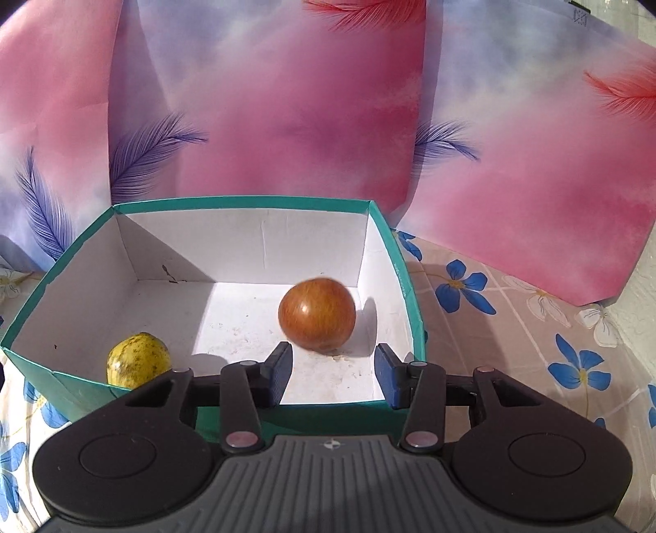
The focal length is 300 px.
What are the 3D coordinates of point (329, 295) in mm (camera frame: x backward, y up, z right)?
(-244, -15, -2)

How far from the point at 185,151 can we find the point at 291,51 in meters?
0.178

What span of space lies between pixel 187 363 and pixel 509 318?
0.356 meters

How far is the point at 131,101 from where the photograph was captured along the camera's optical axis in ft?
0.887

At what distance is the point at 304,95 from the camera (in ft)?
1.035

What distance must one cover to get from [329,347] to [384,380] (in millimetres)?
147

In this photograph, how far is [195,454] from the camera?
0.158ft

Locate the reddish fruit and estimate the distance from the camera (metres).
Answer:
[316, 313], 0.239 metres

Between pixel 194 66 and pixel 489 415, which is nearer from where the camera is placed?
pixel 489 415

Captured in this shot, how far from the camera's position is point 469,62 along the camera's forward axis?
29.2 cm

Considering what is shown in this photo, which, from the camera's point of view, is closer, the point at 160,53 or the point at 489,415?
the point at 489,415

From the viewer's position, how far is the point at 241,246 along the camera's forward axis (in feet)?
1.028

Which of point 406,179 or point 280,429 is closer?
point 280,429

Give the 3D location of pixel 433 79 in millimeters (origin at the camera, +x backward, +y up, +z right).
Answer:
(-323, 259, 134)

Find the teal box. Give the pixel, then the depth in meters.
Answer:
(393, 262), 0.224 meters

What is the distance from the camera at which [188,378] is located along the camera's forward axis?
0.081 m

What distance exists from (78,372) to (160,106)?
1.025 feet

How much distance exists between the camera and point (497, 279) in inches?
15.05

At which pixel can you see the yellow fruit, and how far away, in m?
(137, 361), 0.186 m

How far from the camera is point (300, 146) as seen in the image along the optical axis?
355 millimetres
